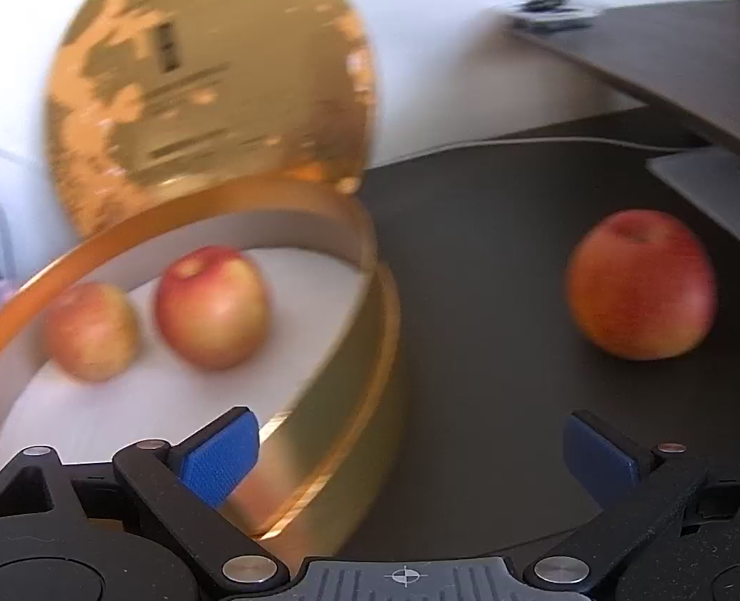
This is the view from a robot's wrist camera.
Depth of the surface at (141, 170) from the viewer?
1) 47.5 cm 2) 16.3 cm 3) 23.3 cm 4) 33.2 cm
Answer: 1
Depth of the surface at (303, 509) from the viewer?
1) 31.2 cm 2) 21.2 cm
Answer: 2
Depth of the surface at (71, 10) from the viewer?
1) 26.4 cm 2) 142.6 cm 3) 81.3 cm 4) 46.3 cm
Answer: 4
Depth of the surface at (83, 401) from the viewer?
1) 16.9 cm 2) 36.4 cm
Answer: 2
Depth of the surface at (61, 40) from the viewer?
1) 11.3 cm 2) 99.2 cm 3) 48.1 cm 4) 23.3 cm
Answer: 3
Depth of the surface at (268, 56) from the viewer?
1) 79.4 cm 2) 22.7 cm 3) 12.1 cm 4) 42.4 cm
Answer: 4
